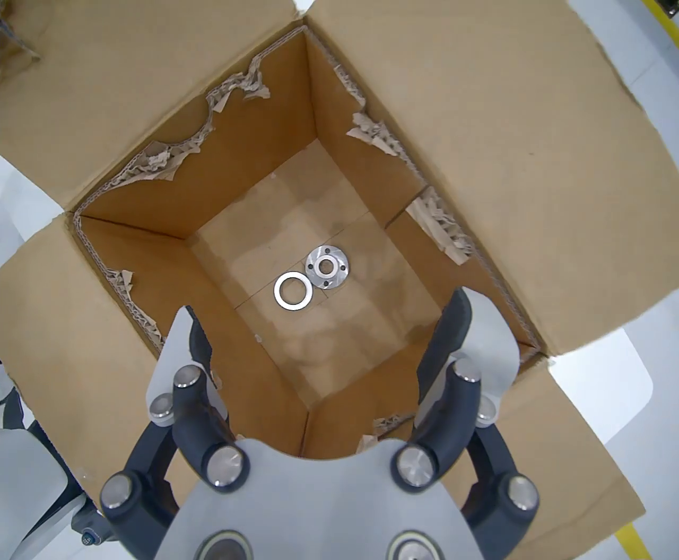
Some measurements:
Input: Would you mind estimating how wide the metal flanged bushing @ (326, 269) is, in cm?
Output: About 5.6 centimeters
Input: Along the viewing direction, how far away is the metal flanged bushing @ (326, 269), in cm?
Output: About 33.7 centimeters
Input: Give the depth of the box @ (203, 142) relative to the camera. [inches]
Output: About 8.6 inches
